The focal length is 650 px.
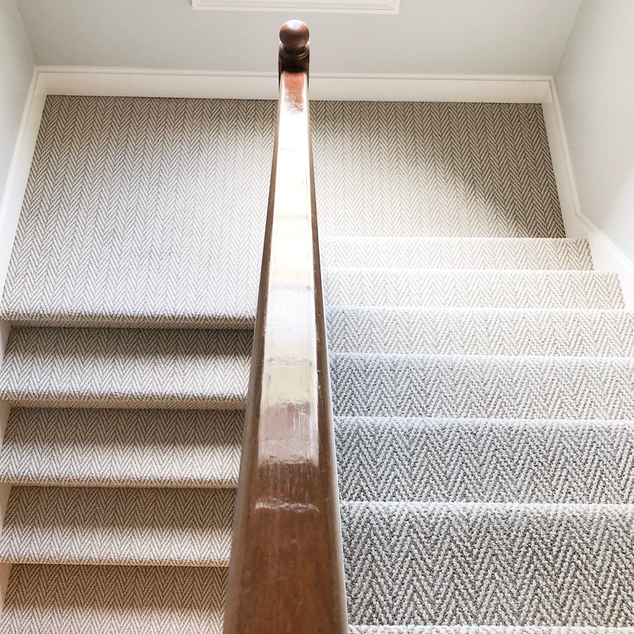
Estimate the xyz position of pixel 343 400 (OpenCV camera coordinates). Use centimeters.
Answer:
(6, 20, 155)

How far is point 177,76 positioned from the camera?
9.36ft

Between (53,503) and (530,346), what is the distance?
1.73 metres

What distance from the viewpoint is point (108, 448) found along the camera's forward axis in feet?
7.42

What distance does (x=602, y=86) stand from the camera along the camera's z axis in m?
2.48

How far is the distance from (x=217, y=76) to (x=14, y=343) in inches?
57.4

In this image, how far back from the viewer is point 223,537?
2.28 m

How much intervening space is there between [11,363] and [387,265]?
141cm

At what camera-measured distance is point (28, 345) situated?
2319mm

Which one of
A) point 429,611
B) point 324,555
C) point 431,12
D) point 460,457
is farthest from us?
point 431,12

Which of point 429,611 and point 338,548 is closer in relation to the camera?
point 338,548

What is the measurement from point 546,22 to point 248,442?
277cm

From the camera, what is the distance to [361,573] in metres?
1.08

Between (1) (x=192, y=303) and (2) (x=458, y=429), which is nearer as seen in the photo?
(2) (x=458, y=429)

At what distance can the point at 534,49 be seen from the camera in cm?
286

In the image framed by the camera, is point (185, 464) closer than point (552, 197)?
Yes

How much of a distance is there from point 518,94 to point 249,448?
2.87 meters

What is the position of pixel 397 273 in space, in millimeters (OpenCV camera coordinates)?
(272, -147, 2201)

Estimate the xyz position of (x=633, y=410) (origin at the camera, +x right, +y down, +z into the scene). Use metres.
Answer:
(0.77, 0.23, 1.62)

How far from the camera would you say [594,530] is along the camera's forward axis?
1182 millimetres

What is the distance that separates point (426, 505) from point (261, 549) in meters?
0.73

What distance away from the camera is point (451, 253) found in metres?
2.49

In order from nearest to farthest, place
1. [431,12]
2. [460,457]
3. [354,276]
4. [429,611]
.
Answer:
[429,611] < [460,457] < [354,276] < [431,12]
